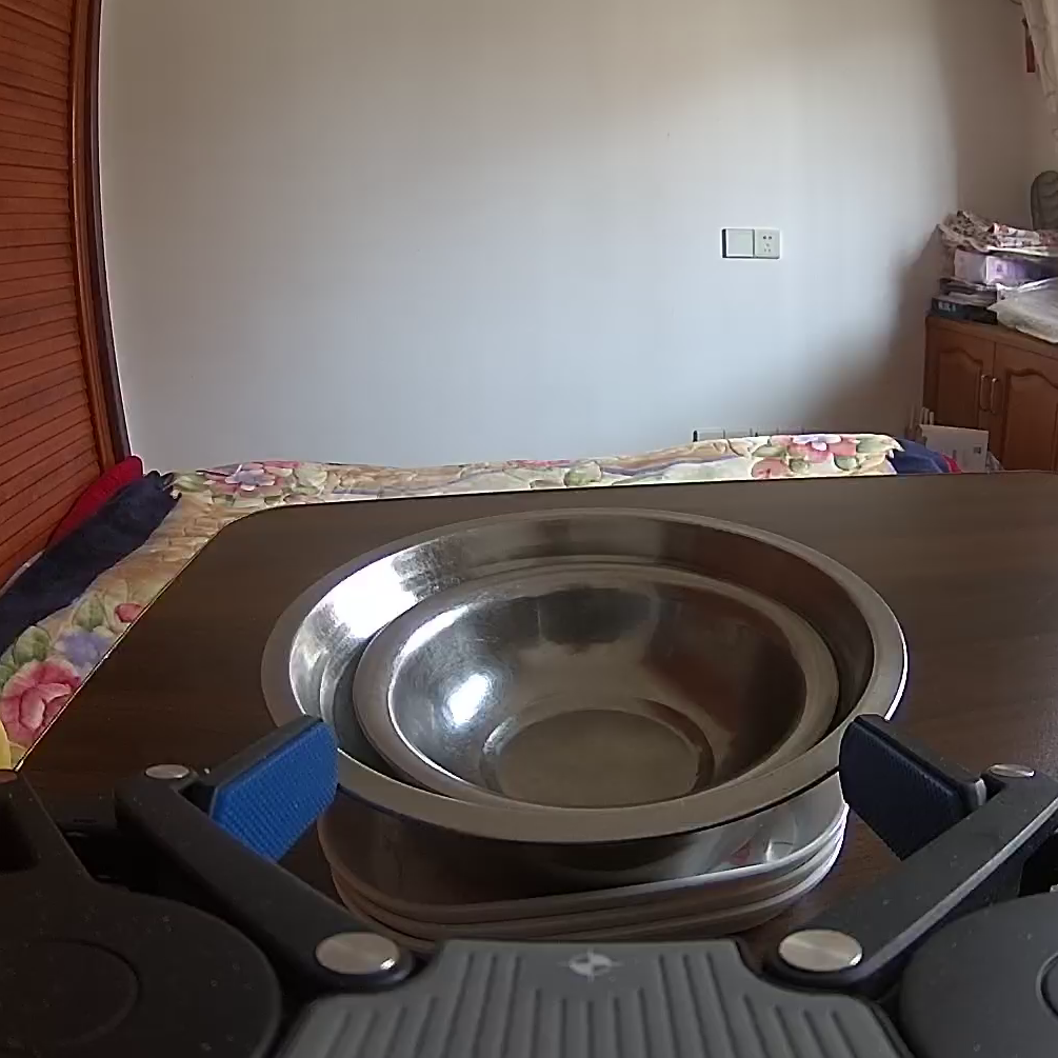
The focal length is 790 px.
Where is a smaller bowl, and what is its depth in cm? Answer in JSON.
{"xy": [583, 683], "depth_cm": 27.1}
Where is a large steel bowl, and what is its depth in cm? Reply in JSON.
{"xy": [314, 650], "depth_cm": 20.6}
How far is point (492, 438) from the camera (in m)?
2.22
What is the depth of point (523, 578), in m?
0.28
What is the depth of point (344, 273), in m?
2.00
